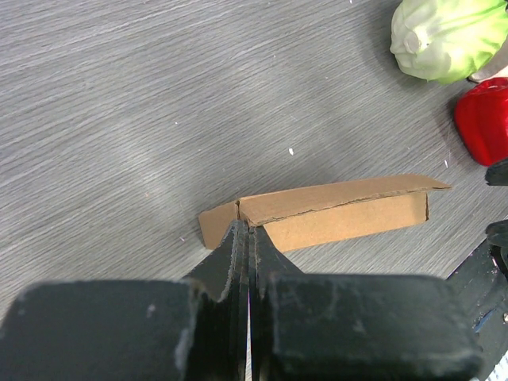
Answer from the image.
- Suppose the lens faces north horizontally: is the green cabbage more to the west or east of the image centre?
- east
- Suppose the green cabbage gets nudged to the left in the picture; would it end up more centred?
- yes
